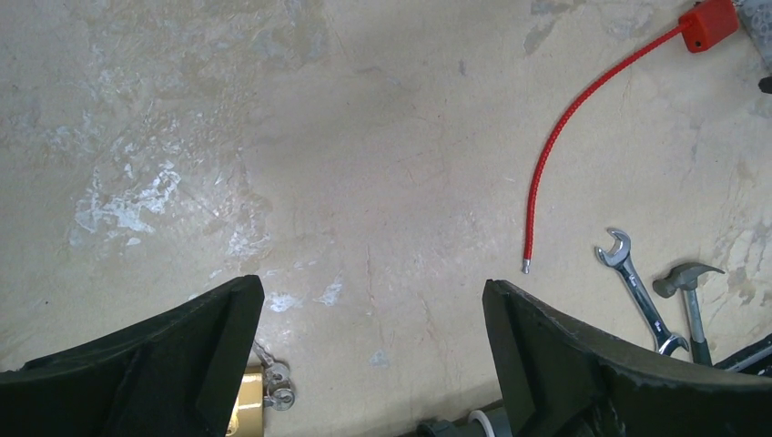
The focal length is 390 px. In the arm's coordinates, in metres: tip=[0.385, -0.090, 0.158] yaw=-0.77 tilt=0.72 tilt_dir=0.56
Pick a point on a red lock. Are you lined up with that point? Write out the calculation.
Red lock: pixel (714, 22)
Spot straight below the gripper: (338, 226)
Gap right in the picture ≈ 0.296 m
Gap up in the picture ≈ 0.162 m
Picture right, in the arm's axes = (cos(yaw), sin(yaw)) = (cos(-0.77), sin(-0.77)) = (0.718, -0.696)
Picture up, in the arm's axes = (-sin(yaw), cos(yaw)) = (0.696, 0.718)
Move = gap right × picture right + gap up × picture up = 0.296 × (0.718, -0.696) + 0.162 × (0.696, 0.718) = (0.325, -0.090) m
New position = tip + move = (0.385, -0.090) + (0.325, -0.090) = (0.710, -0.180) m
Distance to move = √(0.325² + (-0.090)²) = 0.337 m
Lined up (within 0.02 m)? 0.337 ≥ 0.02, so no
